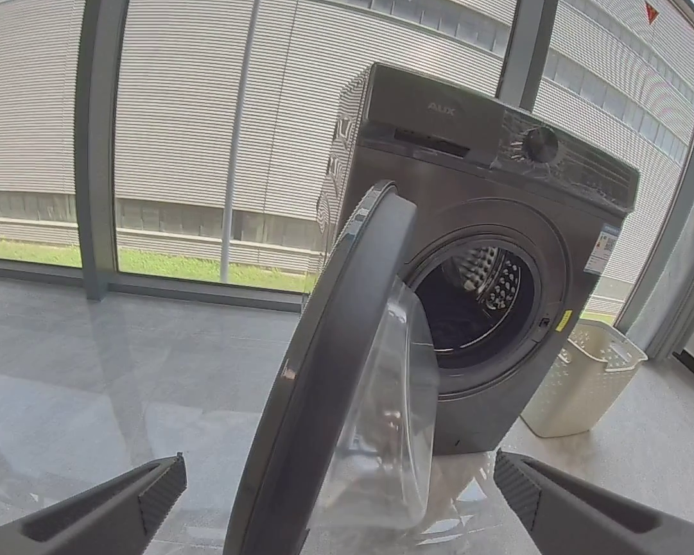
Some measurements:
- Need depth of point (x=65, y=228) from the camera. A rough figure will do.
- around 1103 mm
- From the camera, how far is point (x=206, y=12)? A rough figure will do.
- around 884 mm
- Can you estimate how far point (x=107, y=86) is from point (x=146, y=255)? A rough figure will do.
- around 674 mm
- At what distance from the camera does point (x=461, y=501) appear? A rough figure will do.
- around 716 mm
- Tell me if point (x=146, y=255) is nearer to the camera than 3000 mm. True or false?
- true
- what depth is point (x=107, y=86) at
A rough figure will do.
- around 884 mm
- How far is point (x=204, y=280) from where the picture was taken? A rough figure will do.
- around 1341 mm
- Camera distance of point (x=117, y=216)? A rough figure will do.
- around 1148 mm
